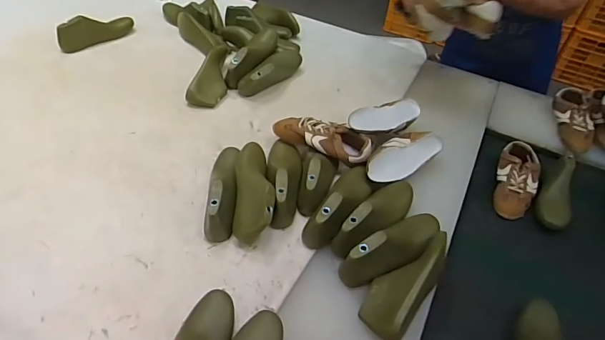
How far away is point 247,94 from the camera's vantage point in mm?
1118

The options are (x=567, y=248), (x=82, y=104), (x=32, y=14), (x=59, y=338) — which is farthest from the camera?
(x=32, y=14)

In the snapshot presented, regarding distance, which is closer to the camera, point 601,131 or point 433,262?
point 433,262

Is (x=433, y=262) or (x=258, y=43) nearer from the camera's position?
(x=433, y=262)

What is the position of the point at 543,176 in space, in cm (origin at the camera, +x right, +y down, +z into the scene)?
(64.5, 1.6, 107.3)

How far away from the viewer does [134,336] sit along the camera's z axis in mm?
648

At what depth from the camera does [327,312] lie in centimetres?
68.5

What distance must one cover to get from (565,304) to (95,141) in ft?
3.812

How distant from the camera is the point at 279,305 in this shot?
69.0 cm

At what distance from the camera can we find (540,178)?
106.2 centimetres

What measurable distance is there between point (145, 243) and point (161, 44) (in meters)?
0.795

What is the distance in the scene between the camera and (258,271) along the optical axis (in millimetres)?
741

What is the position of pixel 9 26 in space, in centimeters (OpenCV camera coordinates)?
(-95.7, -47.1, 131.3)

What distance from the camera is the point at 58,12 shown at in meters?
1.393

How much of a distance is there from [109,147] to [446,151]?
80.6cm

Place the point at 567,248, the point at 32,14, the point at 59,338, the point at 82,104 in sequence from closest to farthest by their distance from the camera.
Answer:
the point at 59,338 → the point at 567,248 → the point at 82,104 → the point at 32,14

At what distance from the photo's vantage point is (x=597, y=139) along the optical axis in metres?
1.173

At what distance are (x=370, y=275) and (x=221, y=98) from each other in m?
0.653

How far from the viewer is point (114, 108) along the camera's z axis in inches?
41.94

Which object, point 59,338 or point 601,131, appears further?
point 601,131

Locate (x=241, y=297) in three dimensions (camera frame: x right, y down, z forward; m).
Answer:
(-0.107, 0.223, 0.703)

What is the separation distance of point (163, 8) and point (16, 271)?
1.051 m

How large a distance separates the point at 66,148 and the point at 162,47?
52.3 centimetres
